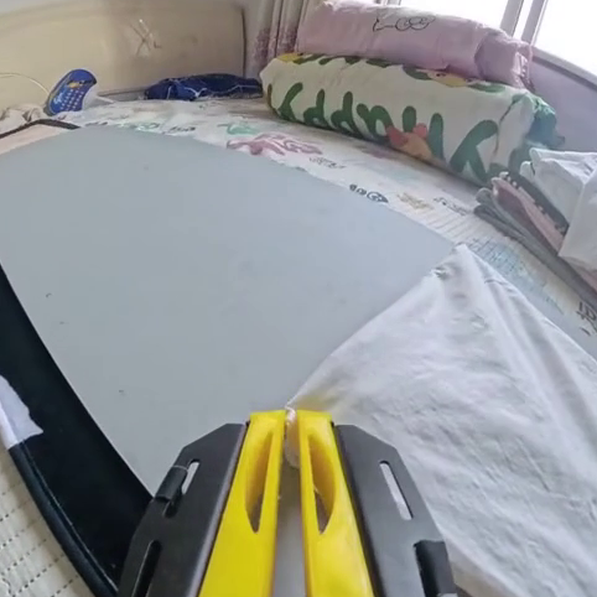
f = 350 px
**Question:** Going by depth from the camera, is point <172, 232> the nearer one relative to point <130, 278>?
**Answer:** no

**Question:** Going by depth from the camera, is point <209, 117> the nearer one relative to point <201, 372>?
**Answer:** no

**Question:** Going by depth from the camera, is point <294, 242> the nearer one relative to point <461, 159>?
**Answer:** yes

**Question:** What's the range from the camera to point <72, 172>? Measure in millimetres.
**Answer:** 643 mm

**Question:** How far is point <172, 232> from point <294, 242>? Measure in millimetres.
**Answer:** 150 mm

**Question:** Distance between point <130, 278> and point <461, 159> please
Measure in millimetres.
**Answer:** 1096 mm

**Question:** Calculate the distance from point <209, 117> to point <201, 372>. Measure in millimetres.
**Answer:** 1333 mm

